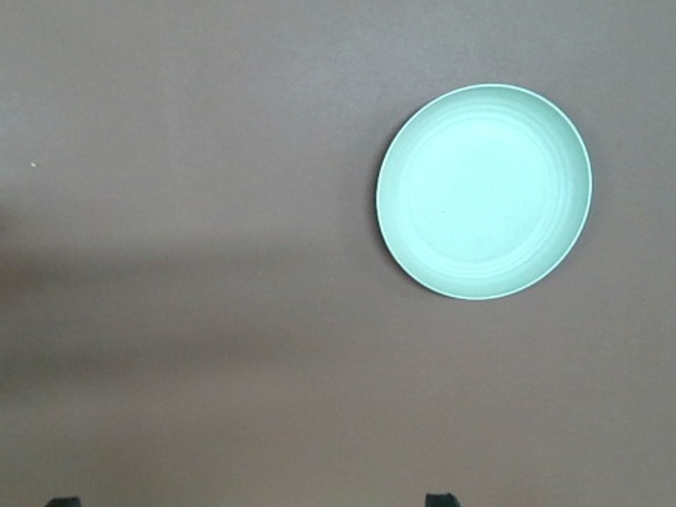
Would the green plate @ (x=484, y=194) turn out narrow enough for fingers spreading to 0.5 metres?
yes
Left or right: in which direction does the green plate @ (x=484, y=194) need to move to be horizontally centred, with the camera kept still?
left
